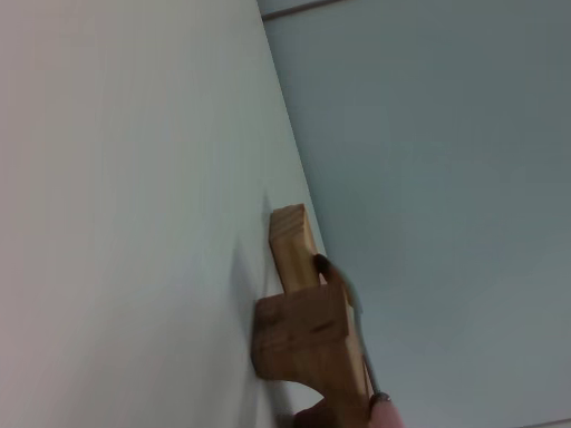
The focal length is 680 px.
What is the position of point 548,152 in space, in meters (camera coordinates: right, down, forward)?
(0.195, -0.046, 0.502)

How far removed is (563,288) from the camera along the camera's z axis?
543 millimetres

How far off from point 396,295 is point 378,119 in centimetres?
15.0

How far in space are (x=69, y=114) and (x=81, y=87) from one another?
0.010 meters

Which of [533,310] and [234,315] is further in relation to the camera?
[533,310]

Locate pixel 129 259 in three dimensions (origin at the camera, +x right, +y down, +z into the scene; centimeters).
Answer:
(-2.8, 0.8, 12.5)

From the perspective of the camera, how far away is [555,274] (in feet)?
1.768

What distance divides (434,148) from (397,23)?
0.097 m

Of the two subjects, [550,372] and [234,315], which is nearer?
[234,315]

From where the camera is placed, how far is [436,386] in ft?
1.933

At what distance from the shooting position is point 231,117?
26.4cm

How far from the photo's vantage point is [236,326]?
194 mm

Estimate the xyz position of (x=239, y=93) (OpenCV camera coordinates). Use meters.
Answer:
(-0.020, -0.053, 0.297)

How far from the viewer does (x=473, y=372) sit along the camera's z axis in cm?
58.0

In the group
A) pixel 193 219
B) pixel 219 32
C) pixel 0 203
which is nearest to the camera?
pixel 0 203

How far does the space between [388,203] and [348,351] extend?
344mm

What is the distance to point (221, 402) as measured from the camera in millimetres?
161

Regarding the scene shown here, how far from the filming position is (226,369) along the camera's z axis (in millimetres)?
174

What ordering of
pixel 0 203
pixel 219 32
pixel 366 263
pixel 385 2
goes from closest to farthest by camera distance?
pixel 0 203 → pixel 219 32 → pixel 385 2 → pixel 366 263

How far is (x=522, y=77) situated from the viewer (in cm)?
48.5

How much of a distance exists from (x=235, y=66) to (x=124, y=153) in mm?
178

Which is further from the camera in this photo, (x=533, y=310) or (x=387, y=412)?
(x=533, y=310)

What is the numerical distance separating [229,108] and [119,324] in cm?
16.0
